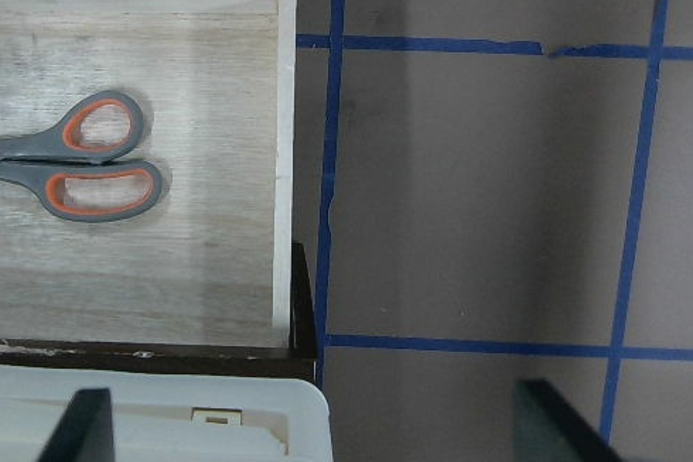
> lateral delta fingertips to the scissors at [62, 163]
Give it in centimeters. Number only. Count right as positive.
-13.1
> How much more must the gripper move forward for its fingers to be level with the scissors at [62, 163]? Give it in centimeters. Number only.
23.3
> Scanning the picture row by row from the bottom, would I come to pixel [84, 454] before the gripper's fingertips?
yes
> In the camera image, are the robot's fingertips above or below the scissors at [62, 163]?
below
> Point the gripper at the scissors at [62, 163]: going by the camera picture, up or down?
up
